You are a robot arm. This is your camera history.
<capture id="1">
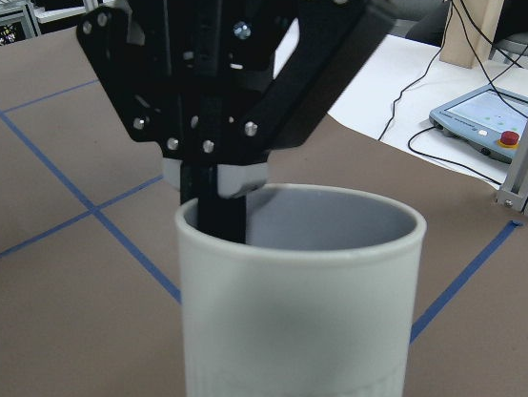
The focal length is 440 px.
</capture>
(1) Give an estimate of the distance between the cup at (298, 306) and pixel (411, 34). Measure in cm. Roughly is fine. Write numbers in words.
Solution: one hundred forty-five centimetres
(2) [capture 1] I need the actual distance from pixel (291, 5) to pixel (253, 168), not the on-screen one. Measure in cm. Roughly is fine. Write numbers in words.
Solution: six centimetres
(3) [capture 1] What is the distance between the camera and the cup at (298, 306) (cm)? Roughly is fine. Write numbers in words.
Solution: thirteen centimetres
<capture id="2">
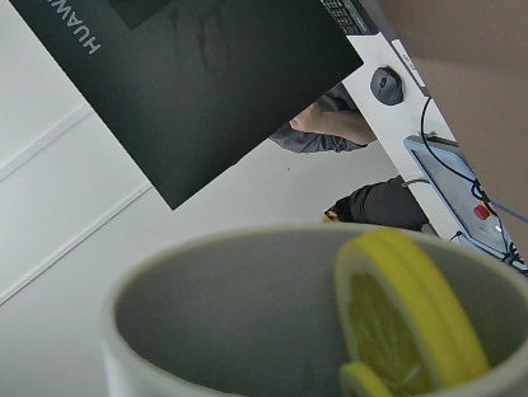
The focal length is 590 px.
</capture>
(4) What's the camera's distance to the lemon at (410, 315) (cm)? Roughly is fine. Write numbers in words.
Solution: eleven centimetres
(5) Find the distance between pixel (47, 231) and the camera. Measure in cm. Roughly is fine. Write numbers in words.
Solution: two hundred fifty-six centimetres
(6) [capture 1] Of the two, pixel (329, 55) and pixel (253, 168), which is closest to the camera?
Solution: pixel (329, 55)
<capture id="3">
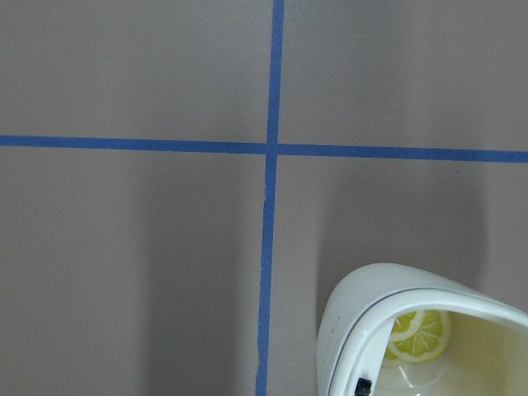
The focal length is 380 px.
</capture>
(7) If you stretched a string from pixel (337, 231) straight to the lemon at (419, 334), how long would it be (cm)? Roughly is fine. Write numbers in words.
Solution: eleven centimetres
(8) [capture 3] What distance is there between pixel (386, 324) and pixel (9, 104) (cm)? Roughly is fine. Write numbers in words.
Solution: thirty-eight centimetres
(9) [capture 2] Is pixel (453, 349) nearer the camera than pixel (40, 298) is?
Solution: yes
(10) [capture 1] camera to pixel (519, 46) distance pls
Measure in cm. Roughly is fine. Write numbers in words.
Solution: one hundred thirty-nine centimetres
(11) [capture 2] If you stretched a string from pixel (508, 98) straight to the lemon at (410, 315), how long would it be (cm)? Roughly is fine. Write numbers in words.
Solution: fifty-three centimetres
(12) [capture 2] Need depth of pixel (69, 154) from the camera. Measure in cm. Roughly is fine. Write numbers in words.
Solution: two hundred forty-nine centimetres
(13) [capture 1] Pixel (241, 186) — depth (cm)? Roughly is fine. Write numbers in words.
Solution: seventeen centimetres
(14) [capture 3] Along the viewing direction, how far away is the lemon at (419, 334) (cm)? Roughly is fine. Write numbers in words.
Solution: thirty-three centimetres
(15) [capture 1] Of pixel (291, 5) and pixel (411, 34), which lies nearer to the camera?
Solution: pixel (291, 5)
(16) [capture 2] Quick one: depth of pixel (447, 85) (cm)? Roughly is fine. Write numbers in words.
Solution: sixty-eight centimetres
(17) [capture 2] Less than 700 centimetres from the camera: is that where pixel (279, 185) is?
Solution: yes
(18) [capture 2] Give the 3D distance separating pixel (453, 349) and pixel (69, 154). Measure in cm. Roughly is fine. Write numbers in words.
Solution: two hundred fifty-five centimetres
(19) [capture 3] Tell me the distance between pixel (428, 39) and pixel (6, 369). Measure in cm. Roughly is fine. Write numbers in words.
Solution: fifty centimetres
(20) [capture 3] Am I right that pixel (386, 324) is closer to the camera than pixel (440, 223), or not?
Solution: yes
